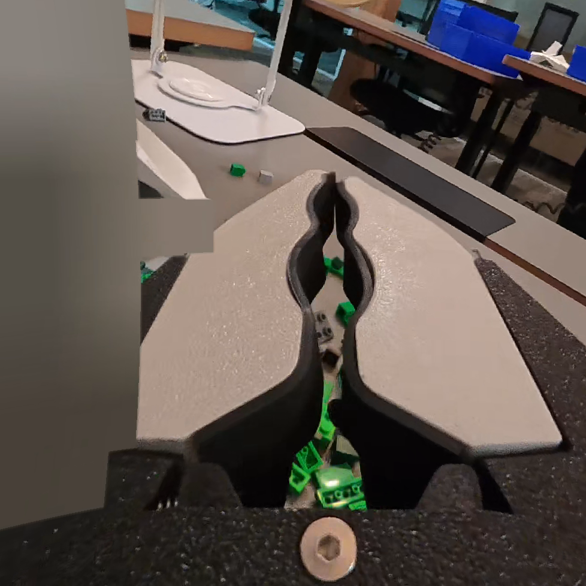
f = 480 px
Q1. Which is further into the scene, the spot at (x=299, y=280) or the spot at (x=365, y=37)?
A1. spot at (x=365, y=37)

Q2. how far is it the spot at (x=299, y=563) to the spot at (x=299, y=280)
Use cm.
A2. 5

Q3. Camera distance of the spot at (x=259, y=308)? Use cm.
A3. 9

Q4. How much is the distance from the spot at (x=473, y=327) to the spot at (x=583, y=431)? Use cm.
A4. 2

